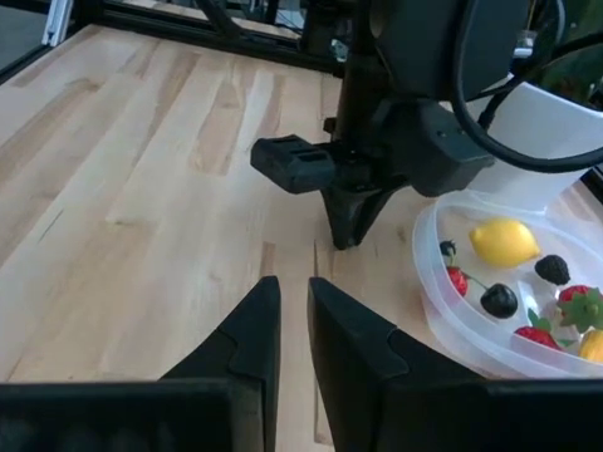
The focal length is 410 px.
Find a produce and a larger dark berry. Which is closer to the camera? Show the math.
Produce: pixel (501, 237), depth: about 35.3 cm
Larger dark berry: pixel (499, 299), depth: about 31.3 cm
Comparison: 31.3 < 35.3
Closer: larger dark berry
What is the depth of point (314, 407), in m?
0.247
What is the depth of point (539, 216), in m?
0.416
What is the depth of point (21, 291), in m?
0.270
